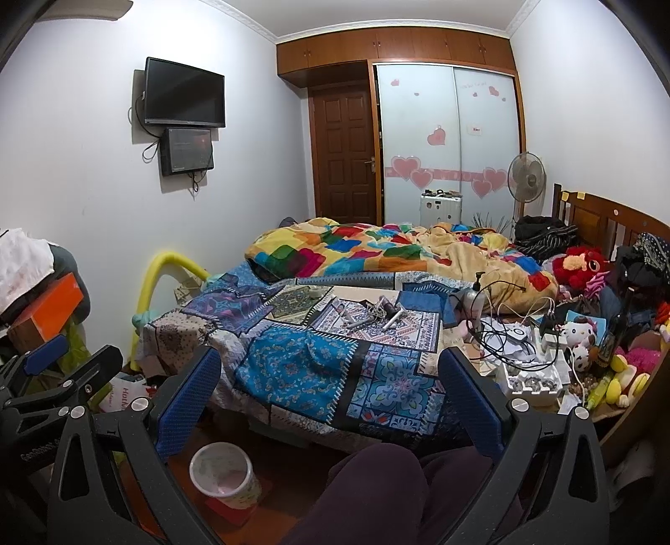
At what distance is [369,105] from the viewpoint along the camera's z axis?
2.521m

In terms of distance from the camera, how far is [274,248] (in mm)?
1135

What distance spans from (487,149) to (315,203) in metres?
2.176

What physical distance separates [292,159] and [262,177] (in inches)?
27.85

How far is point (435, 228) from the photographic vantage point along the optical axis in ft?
4.797

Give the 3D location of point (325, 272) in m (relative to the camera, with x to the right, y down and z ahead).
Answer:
(-0.004, -0.018, 1.006)

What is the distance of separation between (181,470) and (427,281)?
3.589 feet

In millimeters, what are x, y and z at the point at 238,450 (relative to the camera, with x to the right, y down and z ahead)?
(-240, 471, 565)

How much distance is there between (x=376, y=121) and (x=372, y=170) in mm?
805

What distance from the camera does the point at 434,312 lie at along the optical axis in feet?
2.164

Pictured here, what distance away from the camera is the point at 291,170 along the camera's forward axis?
107.72 inches

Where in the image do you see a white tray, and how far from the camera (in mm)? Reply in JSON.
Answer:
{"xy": [532, 377], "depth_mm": 435}

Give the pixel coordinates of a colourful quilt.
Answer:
(377, 252)

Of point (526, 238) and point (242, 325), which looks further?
point (526, 238)

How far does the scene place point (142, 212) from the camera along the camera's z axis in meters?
1.086

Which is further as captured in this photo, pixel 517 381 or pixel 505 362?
pixel 505 362

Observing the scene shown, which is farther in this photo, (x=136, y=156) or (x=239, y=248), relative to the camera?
(x=239, y=248)

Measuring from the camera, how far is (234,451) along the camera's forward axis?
57.8cm

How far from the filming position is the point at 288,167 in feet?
8.660
